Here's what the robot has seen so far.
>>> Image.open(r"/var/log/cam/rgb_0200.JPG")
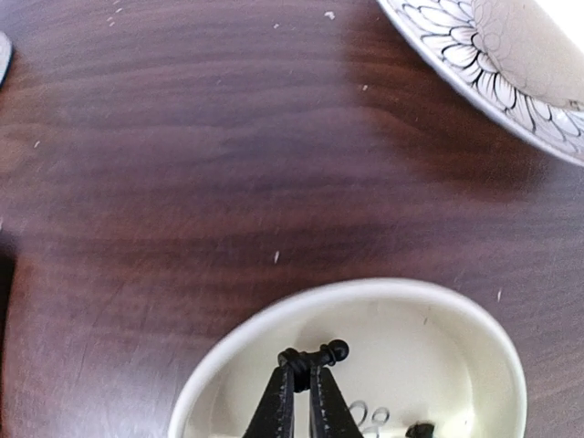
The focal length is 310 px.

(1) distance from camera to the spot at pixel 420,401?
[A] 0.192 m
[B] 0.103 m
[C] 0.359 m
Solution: [B] 0.103 m
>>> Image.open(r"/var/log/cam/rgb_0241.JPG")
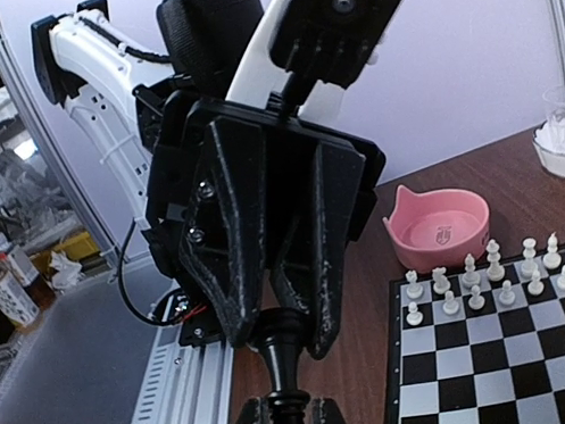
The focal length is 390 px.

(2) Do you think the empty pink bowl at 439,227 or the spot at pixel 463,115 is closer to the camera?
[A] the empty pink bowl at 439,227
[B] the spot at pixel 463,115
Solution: [A] the empty pink bowl at 439,227
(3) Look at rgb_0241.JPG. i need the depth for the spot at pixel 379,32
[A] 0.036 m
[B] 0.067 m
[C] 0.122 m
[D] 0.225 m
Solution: [C] 0.122 m
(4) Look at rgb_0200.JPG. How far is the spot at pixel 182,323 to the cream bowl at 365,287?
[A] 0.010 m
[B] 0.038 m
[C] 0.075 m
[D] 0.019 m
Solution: [C] 0.075 m
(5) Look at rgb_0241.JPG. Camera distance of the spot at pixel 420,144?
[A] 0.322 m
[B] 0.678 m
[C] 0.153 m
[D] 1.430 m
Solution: [B] 0.678 m
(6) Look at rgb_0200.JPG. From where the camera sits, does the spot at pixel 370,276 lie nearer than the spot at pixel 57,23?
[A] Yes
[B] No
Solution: [A] Yes
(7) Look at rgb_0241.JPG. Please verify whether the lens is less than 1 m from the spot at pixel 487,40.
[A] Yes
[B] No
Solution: [A] Yes
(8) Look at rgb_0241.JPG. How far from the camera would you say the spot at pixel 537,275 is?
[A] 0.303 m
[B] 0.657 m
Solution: [A] 0.303 m
